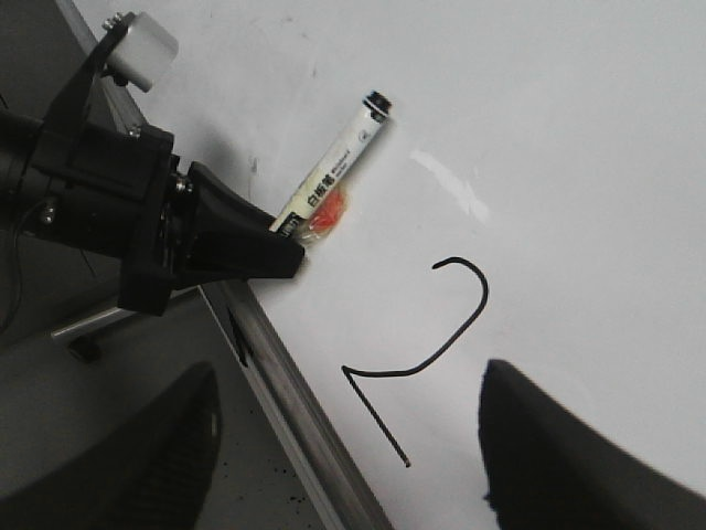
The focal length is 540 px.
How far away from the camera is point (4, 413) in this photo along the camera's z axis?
123.8 cm

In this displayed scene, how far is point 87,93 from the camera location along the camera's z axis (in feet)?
0.816

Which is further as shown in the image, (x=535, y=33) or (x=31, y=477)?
(x=31, y=477)

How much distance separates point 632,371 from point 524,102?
13.0 centimetres

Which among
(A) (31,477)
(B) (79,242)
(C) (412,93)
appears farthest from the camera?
(A) (31,477)

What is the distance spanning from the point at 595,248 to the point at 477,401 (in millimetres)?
85

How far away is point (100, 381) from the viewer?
1268 millimetres

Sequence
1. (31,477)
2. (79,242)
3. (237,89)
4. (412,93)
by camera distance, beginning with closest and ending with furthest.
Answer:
1. (79,242)
2. (412,93)
3. (237,89)
4. (31,477)

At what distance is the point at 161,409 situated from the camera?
0.291ft

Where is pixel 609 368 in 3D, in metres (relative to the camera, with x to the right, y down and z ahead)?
(0.101, 0.046, 0.217)

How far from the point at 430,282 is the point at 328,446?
0.341 feet

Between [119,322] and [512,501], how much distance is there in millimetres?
1403

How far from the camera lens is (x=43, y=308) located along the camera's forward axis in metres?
1.260

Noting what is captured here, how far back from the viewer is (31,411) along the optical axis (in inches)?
48.78

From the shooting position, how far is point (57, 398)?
1.252 m

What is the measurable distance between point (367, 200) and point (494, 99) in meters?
0.085

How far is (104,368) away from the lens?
1286 millimetres

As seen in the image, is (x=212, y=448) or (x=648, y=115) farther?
(x=648, y=115)

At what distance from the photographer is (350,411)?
0.947 ft

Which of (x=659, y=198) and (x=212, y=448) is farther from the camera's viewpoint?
(x=659, y=198)

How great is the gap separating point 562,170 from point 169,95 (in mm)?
334

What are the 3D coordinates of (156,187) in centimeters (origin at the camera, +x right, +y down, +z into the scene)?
(-9.8, -3.2, 26.5)

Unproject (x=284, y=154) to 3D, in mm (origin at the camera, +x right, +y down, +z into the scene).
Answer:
(-48, -65, 352)
